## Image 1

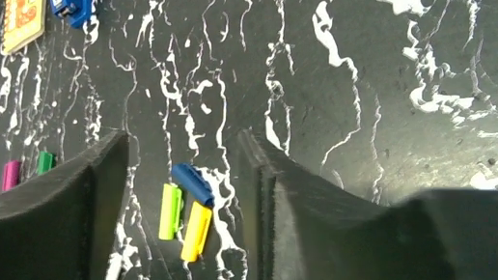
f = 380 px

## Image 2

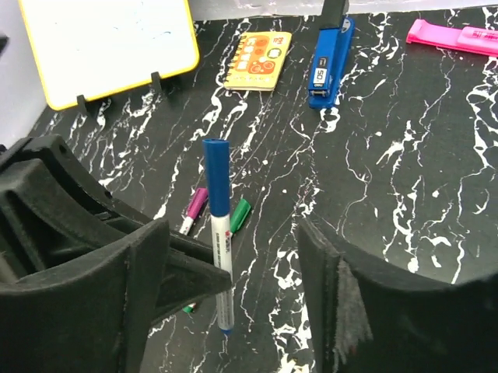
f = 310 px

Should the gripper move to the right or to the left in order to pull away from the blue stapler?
left
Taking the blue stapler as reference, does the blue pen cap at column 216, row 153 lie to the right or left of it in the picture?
left
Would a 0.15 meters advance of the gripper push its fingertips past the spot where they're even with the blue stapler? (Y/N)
N
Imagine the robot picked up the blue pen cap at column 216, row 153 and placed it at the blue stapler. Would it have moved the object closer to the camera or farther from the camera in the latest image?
farther
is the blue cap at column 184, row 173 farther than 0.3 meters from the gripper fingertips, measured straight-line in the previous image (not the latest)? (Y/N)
N
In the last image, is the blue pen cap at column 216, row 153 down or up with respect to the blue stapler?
down
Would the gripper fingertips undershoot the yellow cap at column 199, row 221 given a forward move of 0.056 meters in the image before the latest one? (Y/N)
N
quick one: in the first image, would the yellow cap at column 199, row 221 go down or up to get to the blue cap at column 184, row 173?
up
